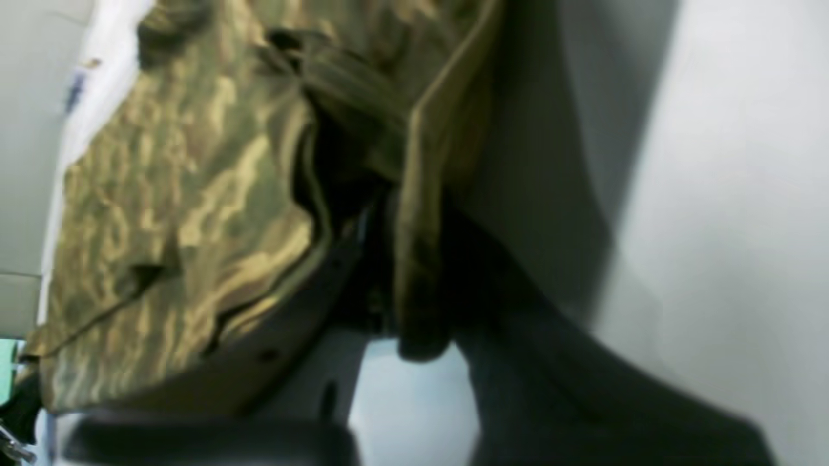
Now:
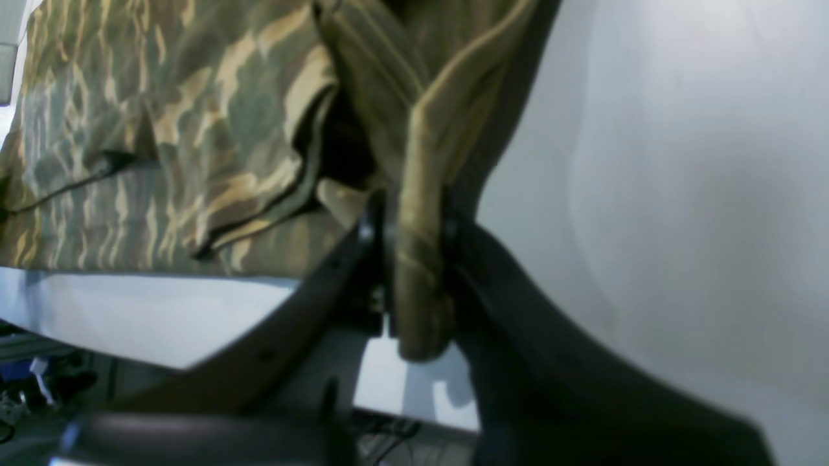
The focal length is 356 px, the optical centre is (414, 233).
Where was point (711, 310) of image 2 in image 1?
out of view
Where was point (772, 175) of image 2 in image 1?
out of view
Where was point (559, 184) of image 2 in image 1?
out of view
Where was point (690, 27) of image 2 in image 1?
out of view
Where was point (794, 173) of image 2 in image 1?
out of view
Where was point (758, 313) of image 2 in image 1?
out of view
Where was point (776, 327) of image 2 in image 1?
out of view
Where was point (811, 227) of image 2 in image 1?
out of view
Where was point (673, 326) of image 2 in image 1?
out of view
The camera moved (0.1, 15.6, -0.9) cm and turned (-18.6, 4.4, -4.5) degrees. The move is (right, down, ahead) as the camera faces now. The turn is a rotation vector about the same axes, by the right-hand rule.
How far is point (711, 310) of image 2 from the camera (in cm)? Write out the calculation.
Match in image 1: out of view, so can't triangulate
Depth ≈ 10.4 cm
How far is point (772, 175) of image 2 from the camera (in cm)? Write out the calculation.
Match in image 1: out of view, so can't triangulate
Depth ≈ 9.6 cm
